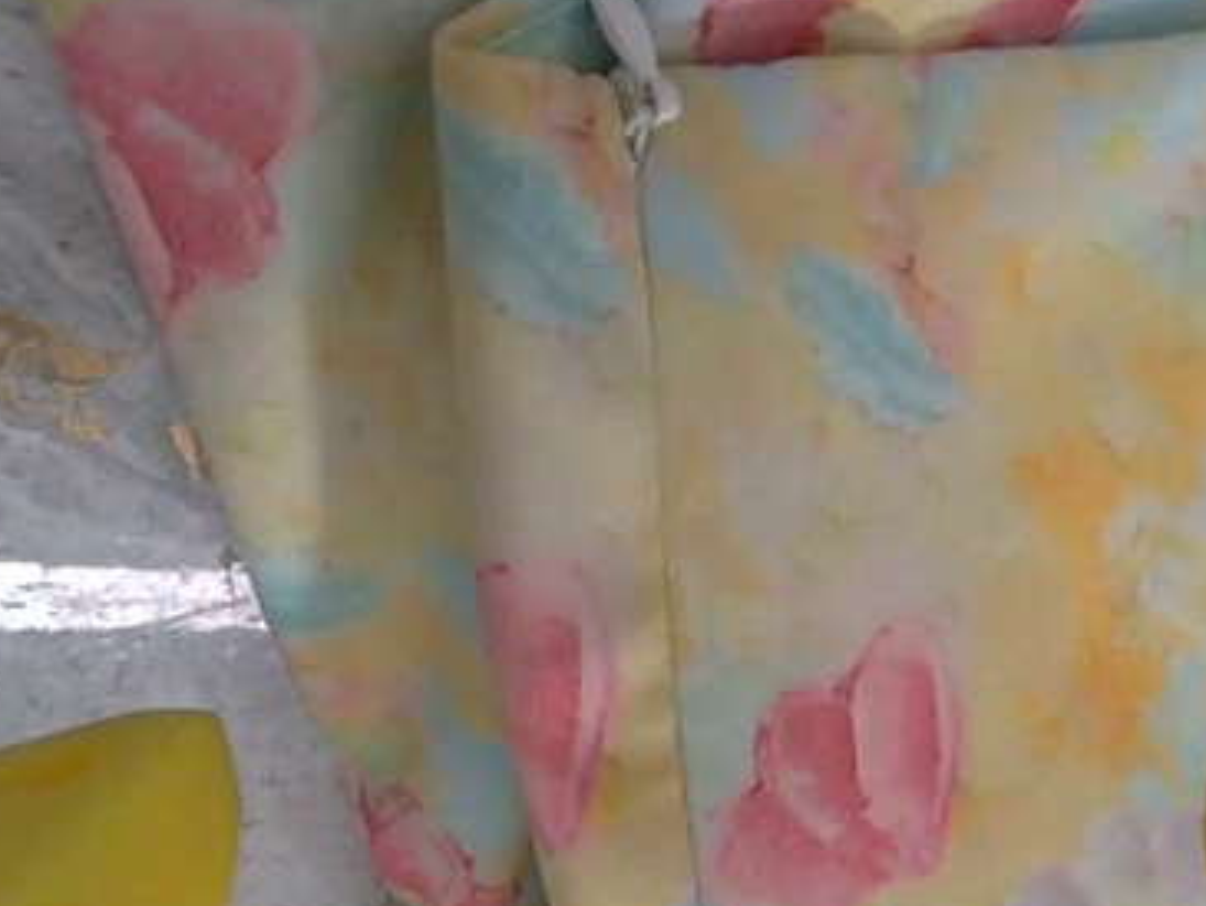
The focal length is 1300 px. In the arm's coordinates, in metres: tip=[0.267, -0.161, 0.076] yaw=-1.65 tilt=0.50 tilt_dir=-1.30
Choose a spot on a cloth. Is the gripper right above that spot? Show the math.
Cloth: pixel (1138, 286)
Spot straight below the gripper: (553, 575)
Error right in the picture ≈ 0.076 m
Error up in the picture ≈ 0.018 m
Picture right, in the arm's axes = (cos(yaw), sin(yaw)) = (cos(-1.65), sin(-1.65)) = (-0.079, -0.997)
Picture up, in the arm's axes = (-sin(yaw), cos(yaw)) = (0.997, -0.079)
Move = error right * picture right + error up * picture up = 0.076 * (-0.079, -0.997) + 0.018 * (0.997, -0.079) = (0.012, -0.077) m
New position = tip + move = (0.267, -0.161) + (0.012, -0.077) = (0.279, -0.238) m
Length of the move = sqrt(0.012^2 + (-0.077)^2) = 0.078 m
Lined up (within 0.02 m)? 0.078 >= 0.02, so no
